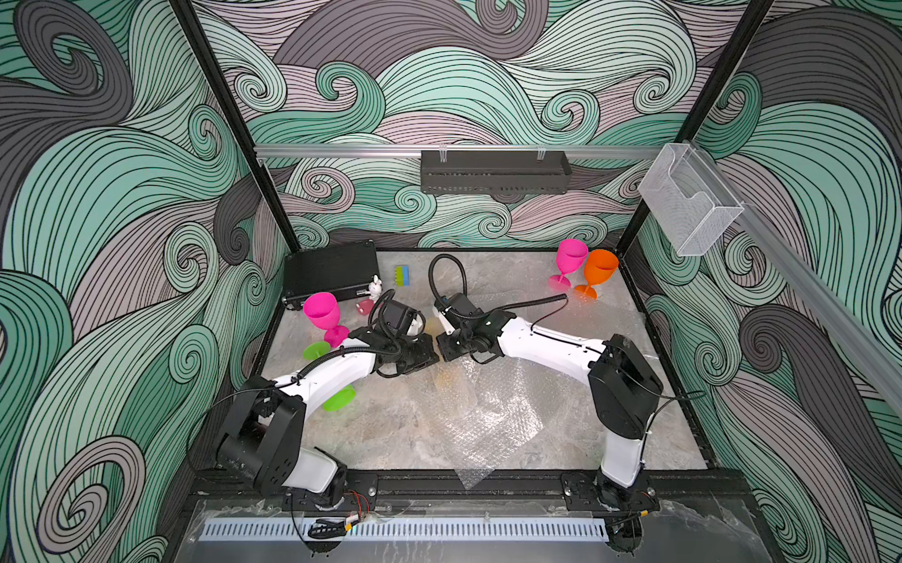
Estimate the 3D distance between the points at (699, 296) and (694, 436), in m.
0.354
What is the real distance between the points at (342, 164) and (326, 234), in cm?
30.2
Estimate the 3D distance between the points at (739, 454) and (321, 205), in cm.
132.0
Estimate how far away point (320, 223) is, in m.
1.190
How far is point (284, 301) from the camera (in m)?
1.028
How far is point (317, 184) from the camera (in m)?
1.079
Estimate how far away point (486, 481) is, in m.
0.765
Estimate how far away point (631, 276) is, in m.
1.226
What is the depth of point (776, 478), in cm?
70.0
